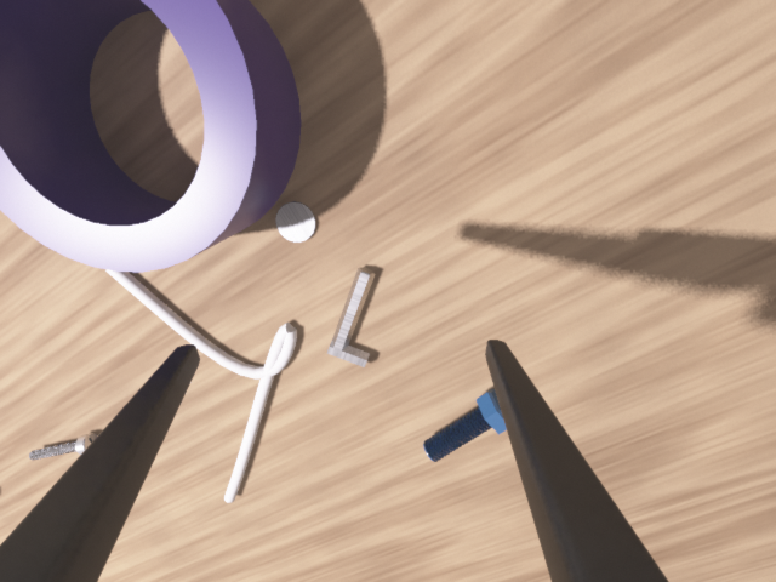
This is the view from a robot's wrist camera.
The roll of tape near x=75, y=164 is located 15 cm from the end effector's fingertips.
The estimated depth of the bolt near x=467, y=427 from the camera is 21 cm.
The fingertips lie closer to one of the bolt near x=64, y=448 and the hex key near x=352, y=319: the hex key.
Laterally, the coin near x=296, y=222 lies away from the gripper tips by 3 cm to the left.
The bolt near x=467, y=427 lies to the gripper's right.
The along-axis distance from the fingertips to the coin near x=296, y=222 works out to 9 cm.
